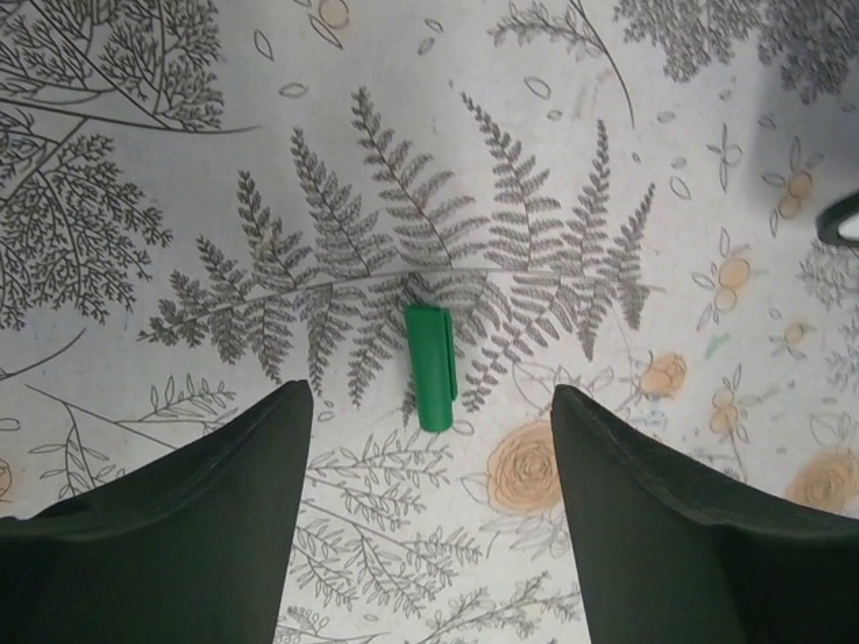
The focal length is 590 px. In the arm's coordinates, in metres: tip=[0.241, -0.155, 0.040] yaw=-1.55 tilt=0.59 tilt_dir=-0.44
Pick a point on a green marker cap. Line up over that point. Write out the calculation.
Green marker cap: at (429, 320)
Spot straight below the gripper: (409, 356)
Error right in the picture ≈ 0.005 m
Error up in the picture ≈ 0.012 m
Picture right, in the arm's axes = (cos(yaw), sin(yaw)) = (cos(-1.55), sin(-1.55)) = (0.021, -1.000)
Picture up, in the arm's axes = (-sin(yaw), cos(yaw)) = (1.000, 0.021)
Move = error right × picture right + error up × picture up = 0.005 × (0.021, -1.000) + 0.012 × (1.000, 0.021) = (0.012, -0.005) m
Target = tip + move = (0.241, -0.155) + (0.012, -0.005) = (0.253, -0.160) m
Length of the move = √(0.012² + (-0.005)²) = 0.013 m
Lined up before moving (within 0.02 m)? 0.013 < 0.02, so yes
